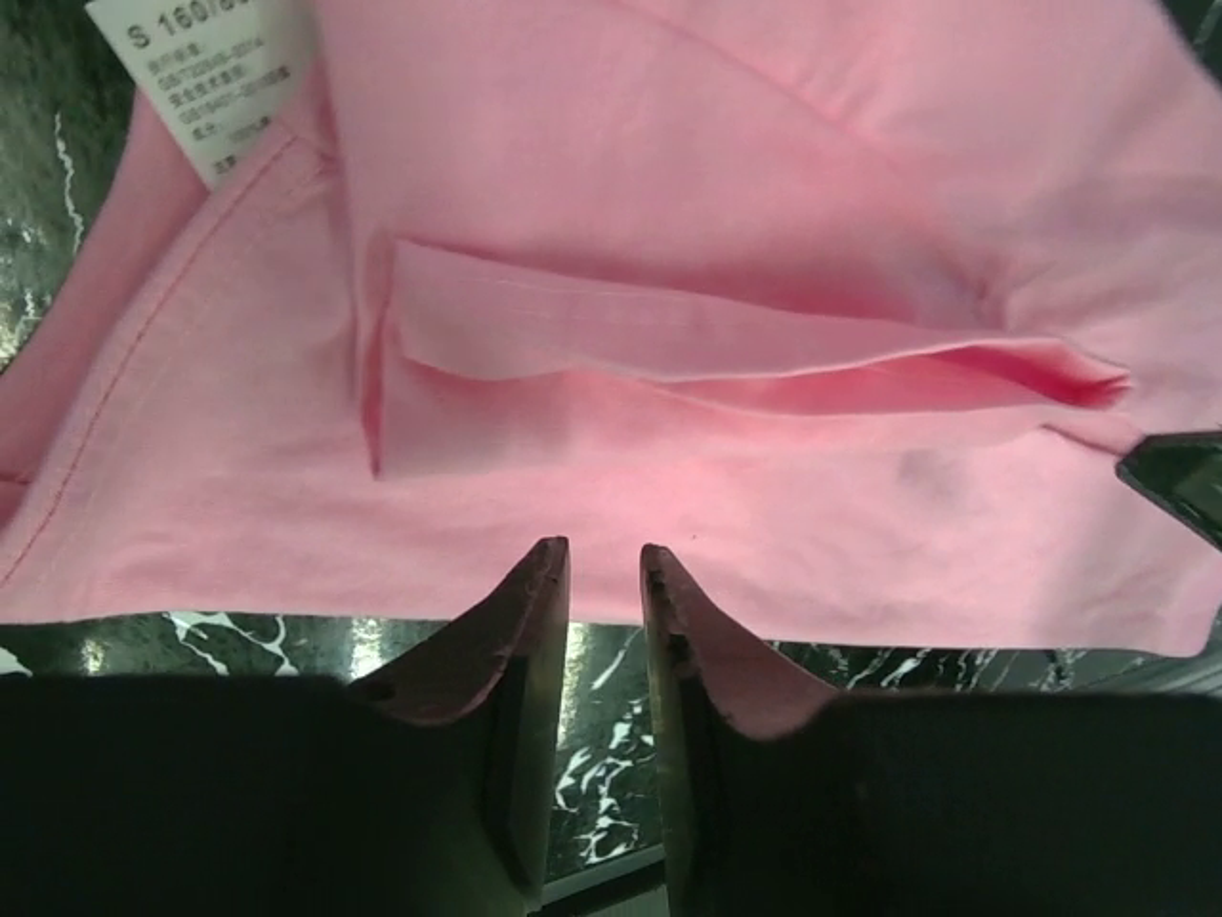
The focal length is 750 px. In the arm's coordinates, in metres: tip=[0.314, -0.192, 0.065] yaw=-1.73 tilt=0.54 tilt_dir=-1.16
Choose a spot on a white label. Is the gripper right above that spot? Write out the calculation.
White label: at (218, 65)
Going straight down, the gripper lands at: (520, 449)
Gap right in the image ≈ -0.047 m
Gap up in the image ≈ 0.085 m
Image right, in the arm's axes = (cos(yaw), sin(yaw)) = (cos(-1.73), sin(-1.73)) = (-0.159, -0.987)
Image up, in the arm's axes = (-sin(yaw), cos(yaw)) = (0.987, -0.159)
Move = gap right × image right + gap up × image up = -0.047 × (-0.159, -0.987) + 0.085 × (0.987, -0.159) = (0.091, 0.033) m
New position = tip + move = (0.314, -0.192) + (0.091, 0.033) = (0.405, -0.159) m
Length of the move = √(0.091² + 0.033²) = 0.097 m
Lined up (within 0.02 m)? 0.097 ≥ 0.02, so no
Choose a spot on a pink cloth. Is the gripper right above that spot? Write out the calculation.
Pink cloth: at (808, 295)
Going straight down, the gripper lands at: (520, 449)
Gap right in the image ≈ 0.091 m
Gap up in the image ≈ 0.023 m
Image right, in the arm's axes = (cos(yaw), sin(yaw)) = (cos(-1.73), sin(-1.73)) = (-0.159, -0.987)
Image up, in the arm's axes = (-sin(yaw), cos(yaw)) = (0.987, -0.159)
Move = gap right × image right + gap up × image up = 0.091 × (-0.159, -0.987) + 0.023 × (0.987, -0.159) = (0.008, -0.093) m
New position = tip + move = (0.314, -0.192) + (0.008, -0.093) = (0.322, -0.285) m
Length of the move = √(0.008² + (-0.093)²) = 0.093 m
Lined up (within 0.02 m)? 0.093 ≥ 0.02, so no
